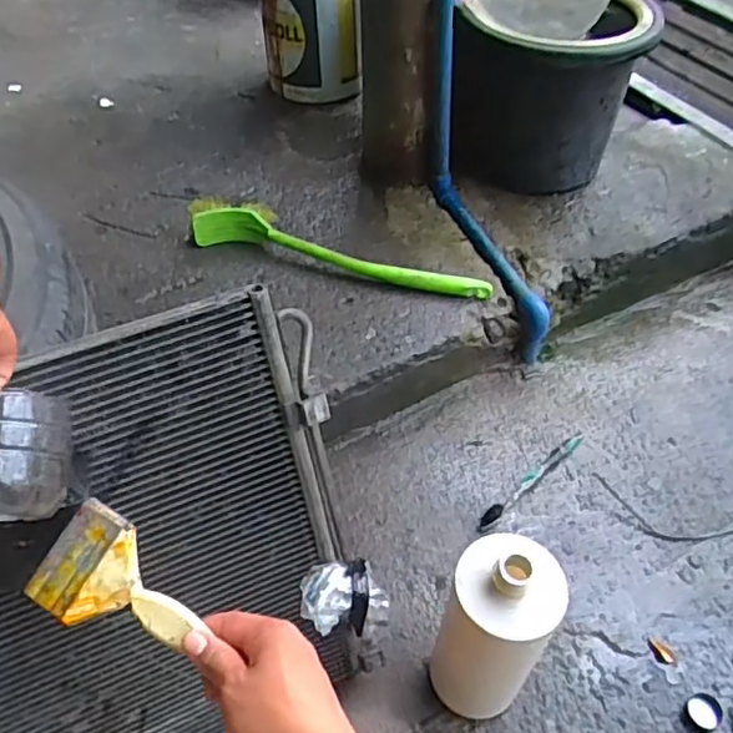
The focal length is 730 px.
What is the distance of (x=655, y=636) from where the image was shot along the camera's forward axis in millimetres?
692

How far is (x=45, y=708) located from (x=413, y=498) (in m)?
0.399

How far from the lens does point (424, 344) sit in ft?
2.696

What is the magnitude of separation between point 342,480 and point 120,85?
82.1cm

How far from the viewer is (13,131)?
3.697ft

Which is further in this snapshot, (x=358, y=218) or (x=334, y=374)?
(x=358, y=218)

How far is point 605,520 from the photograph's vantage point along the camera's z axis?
77.2 centimetres

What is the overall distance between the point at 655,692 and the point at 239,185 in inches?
31.23

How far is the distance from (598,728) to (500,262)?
1.694ft

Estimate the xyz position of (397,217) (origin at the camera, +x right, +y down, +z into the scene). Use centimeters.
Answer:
(4.1, -19.9, 96.9)

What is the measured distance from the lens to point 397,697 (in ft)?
2.137

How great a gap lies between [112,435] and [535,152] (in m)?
0.686

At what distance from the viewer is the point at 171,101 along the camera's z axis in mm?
1188

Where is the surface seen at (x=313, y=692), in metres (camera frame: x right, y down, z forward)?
(-0.028, 0.171, 0.381)

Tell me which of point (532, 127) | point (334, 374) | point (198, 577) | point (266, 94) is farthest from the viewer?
point (266, 94)

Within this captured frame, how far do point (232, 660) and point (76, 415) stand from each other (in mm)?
183

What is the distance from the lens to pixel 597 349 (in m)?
0.940

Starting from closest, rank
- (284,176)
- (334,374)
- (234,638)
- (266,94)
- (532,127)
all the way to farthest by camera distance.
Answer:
(234,638) → (334,374) → (532,127) → (284,176) → (266,94)

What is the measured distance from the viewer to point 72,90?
1209 mm

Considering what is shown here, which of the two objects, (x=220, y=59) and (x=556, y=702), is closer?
(x=556, y=702)

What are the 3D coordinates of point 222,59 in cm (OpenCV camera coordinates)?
(-25.7, -54.9, 129.7)

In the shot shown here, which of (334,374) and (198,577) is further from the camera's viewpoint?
(334,374)

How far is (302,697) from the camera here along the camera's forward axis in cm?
37.3
